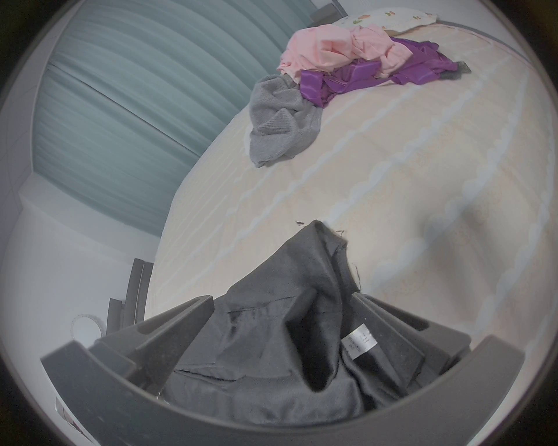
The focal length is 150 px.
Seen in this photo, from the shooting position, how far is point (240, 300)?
180mm

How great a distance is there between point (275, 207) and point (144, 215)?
2.48 meters

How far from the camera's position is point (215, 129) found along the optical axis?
1.19 metres

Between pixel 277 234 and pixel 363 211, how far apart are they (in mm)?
107

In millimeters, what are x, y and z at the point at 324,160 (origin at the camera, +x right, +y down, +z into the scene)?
(64, -86, 194)

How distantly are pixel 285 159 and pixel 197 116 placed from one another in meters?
1.36

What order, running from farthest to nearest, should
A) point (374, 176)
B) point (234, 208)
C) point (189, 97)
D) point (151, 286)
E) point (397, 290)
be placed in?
point (189, 97) > point (151, 286) > point (234, 208) > point (374, 176) > point (397, 290)

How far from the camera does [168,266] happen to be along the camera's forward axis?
514 mm

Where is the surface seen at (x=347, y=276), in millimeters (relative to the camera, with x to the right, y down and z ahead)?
(61, 47, 121)

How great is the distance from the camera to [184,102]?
3.051 feet

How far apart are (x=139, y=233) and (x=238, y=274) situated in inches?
109.88

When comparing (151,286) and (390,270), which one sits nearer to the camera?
(390,270)

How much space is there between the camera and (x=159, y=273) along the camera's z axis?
0.60 m

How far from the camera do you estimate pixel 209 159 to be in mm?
751

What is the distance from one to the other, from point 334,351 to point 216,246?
0.27 meters

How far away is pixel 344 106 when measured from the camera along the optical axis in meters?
0.21

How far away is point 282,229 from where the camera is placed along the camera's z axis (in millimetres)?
192

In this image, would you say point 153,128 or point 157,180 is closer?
point 153,128

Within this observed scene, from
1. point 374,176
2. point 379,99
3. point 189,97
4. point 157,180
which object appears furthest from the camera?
point 157,180

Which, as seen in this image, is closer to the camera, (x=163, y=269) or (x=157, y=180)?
(x=163, y=269)

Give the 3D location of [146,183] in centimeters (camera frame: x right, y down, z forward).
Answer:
(-157.2, -47.7, 140.5)

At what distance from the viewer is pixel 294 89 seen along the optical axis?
21.5 cm

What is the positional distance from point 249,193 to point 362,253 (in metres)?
0.22
